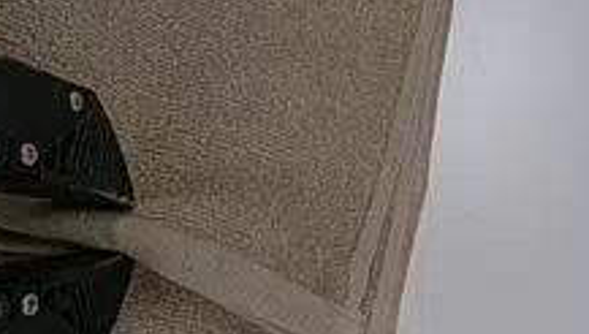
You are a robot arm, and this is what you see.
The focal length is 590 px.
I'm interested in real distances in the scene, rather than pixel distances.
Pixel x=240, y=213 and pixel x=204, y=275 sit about 2.8 centimeters from each other.
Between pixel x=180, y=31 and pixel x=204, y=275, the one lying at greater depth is pixel x=180, y=31.
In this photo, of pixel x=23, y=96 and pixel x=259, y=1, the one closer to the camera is pixel x=23, y=96.
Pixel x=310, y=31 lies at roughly 25.5 centimeters from the camera.
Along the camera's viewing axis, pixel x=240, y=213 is 21.7 centimeters out.
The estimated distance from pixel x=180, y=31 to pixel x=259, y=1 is 3.7 centimeters.
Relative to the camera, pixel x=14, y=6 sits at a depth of 21.2 centimeters.
